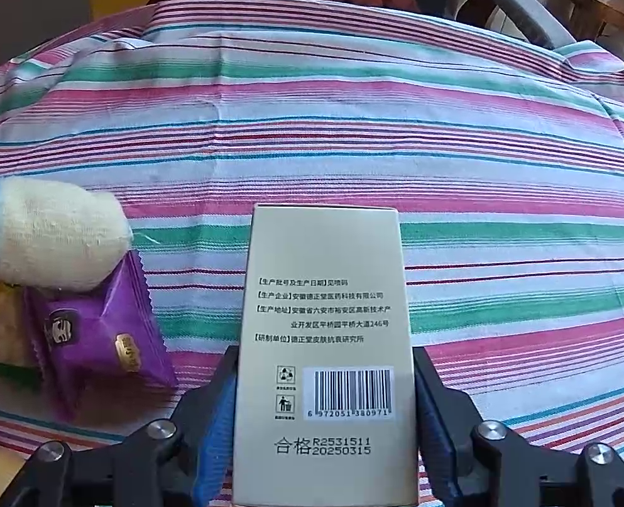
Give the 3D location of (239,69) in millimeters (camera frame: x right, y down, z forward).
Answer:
(-52, -129, 246)

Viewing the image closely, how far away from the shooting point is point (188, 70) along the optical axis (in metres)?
0.240

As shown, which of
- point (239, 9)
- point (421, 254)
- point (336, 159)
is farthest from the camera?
point (239, 9)

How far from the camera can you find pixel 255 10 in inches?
10.33

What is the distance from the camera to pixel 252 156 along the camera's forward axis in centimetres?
21.1

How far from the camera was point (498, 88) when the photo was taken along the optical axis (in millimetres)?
258

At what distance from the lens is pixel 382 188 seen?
0.201 m

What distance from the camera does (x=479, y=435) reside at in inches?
2.87

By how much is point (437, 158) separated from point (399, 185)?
0.112 feet

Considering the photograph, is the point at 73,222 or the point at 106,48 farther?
the point at 106,48

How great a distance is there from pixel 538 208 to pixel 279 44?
21.0cm

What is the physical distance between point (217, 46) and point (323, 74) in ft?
0.262

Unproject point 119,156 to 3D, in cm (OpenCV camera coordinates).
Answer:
(-11.8, -5.9, 21.0)

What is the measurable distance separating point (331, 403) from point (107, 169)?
0.622 feet

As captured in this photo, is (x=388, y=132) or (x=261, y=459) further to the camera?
(x=388, y=132)

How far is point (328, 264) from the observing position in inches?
4.69

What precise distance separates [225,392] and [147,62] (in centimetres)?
24.0

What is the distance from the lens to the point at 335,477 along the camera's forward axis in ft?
0.288

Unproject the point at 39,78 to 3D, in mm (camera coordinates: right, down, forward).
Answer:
(-222, -140, 231)

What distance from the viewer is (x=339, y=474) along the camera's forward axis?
0.088m

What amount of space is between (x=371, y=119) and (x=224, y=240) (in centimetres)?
12.0

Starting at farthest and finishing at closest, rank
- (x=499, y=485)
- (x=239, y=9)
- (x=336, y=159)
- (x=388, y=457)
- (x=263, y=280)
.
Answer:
1. (x=239, y=9)
2. (x=336, y=159)
3. (x=263, y=280)
4. (x=388, y=457)
5. (x=499, y=485)
